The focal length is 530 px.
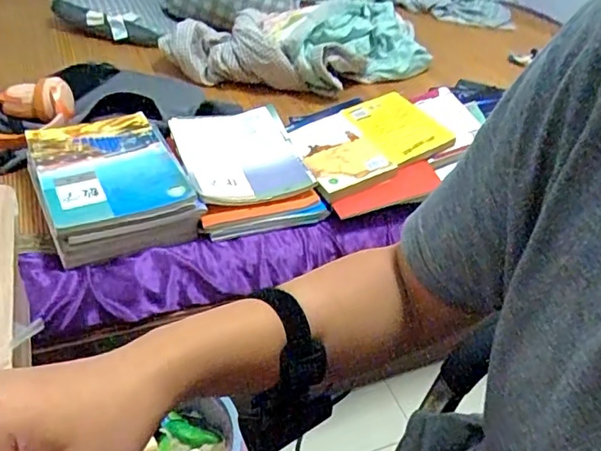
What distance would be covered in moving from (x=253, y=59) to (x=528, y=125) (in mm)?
1131

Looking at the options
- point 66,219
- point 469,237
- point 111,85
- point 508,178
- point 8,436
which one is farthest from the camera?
point 111,85

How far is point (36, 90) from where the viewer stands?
1.037 meters

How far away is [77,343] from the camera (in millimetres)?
788

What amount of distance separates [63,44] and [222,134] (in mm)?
790

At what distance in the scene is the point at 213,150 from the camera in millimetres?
1027

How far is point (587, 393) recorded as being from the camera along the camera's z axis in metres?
0.263

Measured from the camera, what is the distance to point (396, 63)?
151.9 cm

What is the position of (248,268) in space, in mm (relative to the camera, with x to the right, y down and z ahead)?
(-88, 73, 890)

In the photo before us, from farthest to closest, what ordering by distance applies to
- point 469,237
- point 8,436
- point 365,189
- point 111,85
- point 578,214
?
point 111,85
point 365,189
point 469,237
point 578,214
point 8,436

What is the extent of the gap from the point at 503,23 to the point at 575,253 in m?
1.927

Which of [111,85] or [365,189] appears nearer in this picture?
[365,189]

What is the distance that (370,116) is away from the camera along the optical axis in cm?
111.0

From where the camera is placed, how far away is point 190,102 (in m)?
1.380

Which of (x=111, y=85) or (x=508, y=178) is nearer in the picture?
(x=508, y=178)

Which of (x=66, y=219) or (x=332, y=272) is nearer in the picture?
(x=332, y=272)

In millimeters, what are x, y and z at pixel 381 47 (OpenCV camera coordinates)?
(230, -505, 1499)

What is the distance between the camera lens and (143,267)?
830 mm

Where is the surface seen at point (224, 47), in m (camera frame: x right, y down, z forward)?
(-0.196, -0.459, 1.361)

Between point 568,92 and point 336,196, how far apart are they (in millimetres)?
683

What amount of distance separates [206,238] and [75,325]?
0.244m

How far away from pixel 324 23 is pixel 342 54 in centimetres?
10.0

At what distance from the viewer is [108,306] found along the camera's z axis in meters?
0.793
